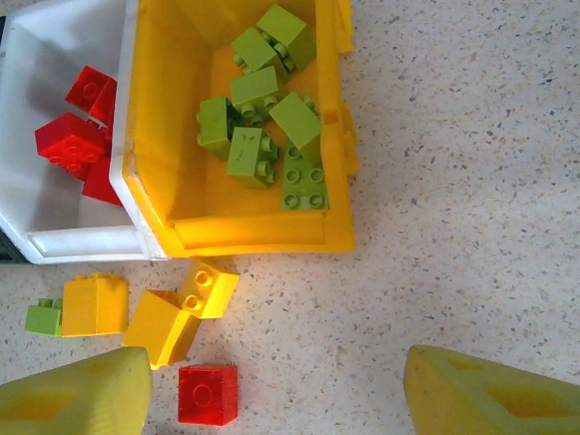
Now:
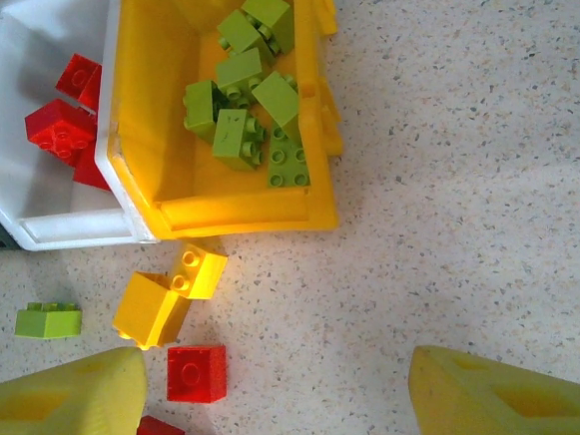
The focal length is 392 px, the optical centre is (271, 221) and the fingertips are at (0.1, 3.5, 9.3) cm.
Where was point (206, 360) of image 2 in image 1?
[218, 381]
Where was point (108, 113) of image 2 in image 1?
[123, 131]
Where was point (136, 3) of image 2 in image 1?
[152, 19]
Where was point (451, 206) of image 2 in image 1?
[467, 230]
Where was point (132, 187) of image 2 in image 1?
[146, 206]
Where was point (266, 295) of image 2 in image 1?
[278, 315]
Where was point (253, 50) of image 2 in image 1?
[268, 68]
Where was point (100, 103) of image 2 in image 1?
[115, 120]
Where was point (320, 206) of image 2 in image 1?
[338, 229]
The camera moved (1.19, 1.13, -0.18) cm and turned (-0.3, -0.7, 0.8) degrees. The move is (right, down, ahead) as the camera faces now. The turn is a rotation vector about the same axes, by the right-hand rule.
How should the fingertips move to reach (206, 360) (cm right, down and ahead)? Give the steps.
Same point in image 1: (218, 381)
Lens distortion: small
Without the rotation = (218, 381) rotated by (0.3, 0.7, -0.8) degrees = (225, 379)
Parallax in x = 225 - 206 = 19 px
Pixels from centre = 225 - 271 = -46 px
Depth = (focal length × move right - pixels from centre × move ahead) / parallax = (392 × 1.19 - (-46) × (-0.18)) / 19 = (466.48 - 8.28) / 19 = 458.2 / 19 = 24.1 cm
Right of the camera = (x - centre x) × depth / focal length = (206 - 271) × 24.1 / 392 = -4.0 cm
Down from the camera = (y - centre y) × depth / focal length = (360 - 221) × 24.1 / 392 = 8.5 cm
From the fingertips = (right, down, depth) - fingertips = (-4.0, 8.5, 24.1) - (0.1, 3.5, 9.3) = (-4.1, 5.0, 14.8) cm
Between the fingers? no
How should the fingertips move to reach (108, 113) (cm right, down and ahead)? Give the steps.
Same point in image 1: (123, 131)
Lens distortion: small
Without the rotation = (123, 131) rotated by (0.3, 0.7, -0.8) degrees = (127, 131)
Parallax in x = 127 - 108 = 19 px
Pixels from centre = 127 - 271 = -144 px
Depth = (focal length × move right - pixels from centre × move ahead) / parallax = (392 × 1.19 - (-144) × (-0.18)) / 19 = (466.48 - 25.92) / 19 = 440.56 / 19 = 23.2 cm
Right of the camera = (x - centre x) × depth / focal length = (108 - 271) × 23.2 / 392 = -9.6 cm
Down from the camera = (y - centre y) × depth / focal length = (113 - 221) × 23.2 / 392 = -6.4 cm
From the fingertips = (right, down, depth) - fingertips = (-9.6, -6.4, 23.2) - (0.1, 3.5, 9.3) = (-9.7, -9.9, 13.9) cm
Between the fingers? no
